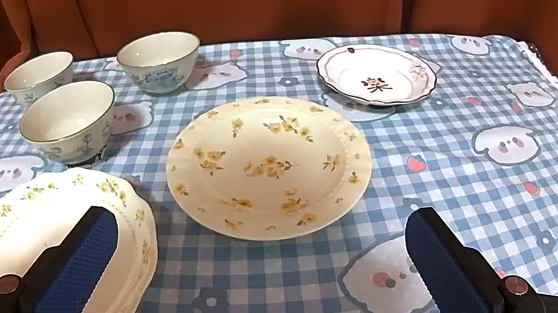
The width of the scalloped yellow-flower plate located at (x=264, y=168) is 203 mm.
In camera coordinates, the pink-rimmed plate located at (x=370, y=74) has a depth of 527 mm.
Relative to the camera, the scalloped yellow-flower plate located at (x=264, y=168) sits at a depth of 373 mm.
